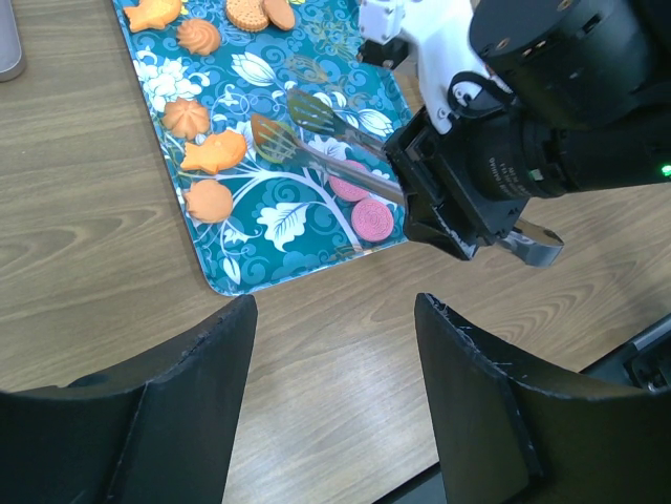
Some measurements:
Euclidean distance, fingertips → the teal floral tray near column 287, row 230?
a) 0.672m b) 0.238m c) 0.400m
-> b) 0.238m
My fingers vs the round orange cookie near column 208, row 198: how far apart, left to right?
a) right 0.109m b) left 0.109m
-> b) left 0.109m
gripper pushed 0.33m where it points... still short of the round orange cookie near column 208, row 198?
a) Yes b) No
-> b) No
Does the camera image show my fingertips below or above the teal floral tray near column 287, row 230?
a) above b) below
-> b) below
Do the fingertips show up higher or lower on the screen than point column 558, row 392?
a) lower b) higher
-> b) higher
